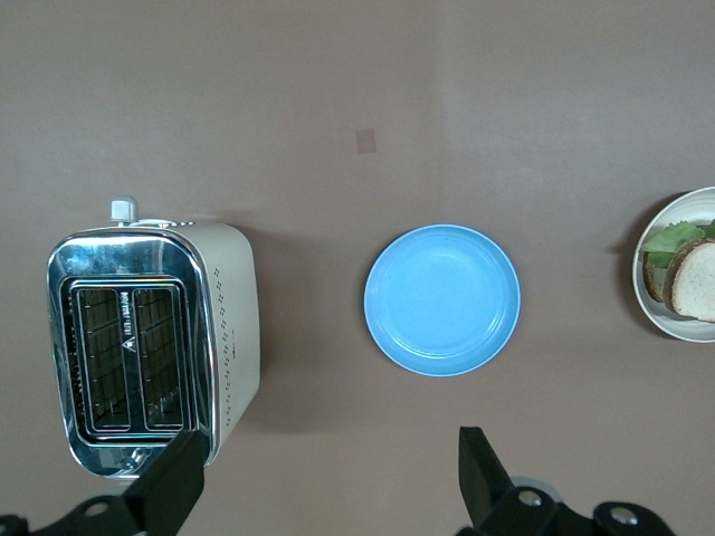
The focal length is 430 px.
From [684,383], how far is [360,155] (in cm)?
53.8

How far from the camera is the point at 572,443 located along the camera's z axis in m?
0.603

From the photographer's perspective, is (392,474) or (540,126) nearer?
(540,126)

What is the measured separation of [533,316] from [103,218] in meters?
0.587

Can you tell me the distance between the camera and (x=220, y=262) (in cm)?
44.0

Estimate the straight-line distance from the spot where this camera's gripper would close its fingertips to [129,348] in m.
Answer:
0.316

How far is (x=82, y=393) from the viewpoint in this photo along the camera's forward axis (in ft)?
1.334

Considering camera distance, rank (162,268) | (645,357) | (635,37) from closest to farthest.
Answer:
1. (162,268)
2. (635,37)
3. (645,357)

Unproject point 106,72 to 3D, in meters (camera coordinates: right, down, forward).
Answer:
(-0.321, -0.253, 0.541)

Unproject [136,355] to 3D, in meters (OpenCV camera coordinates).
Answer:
(-0.211, 0.078, 0.404)

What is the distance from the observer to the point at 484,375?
59.1 cm

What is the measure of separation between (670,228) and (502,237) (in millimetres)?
198

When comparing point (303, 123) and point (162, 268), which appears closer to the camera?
point (162, 268)

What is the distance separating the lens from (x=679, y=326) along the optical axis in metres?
0.564

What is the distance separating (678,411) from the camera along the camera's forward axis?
1.947 ft

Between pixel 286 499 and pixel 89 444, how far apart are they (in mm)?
308

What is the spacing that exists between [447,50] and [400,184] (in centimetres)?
17.3

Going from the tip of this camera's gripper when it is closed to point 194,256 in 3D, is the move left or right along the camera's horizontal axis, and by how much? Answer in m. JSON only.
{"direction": "left", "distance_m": 0.140}

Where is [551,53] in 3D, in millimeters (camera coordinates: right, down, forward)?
(235, -271, 530)

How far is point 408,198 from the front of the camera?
55.8 centimetres

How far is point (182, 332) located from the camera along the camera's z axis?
15.82 inches

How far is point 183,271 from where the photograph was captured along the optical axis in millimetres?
390

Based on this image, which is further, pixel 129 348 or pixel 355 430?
pixel 355 430

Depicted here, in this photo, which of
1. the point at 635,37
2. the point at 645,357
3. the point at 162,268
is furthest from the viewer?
the point at 645,357

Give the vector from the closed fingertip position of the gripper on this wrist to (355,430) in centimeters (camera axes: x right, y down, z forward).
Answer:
(0.3, 15.9, 44.2)

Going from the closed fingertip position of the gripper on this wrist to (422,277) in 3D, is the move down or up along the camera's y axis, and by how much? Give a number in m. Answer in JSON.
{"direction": "up", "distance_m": 0.056}

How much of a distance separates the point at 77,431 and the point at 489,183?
532 millimetres
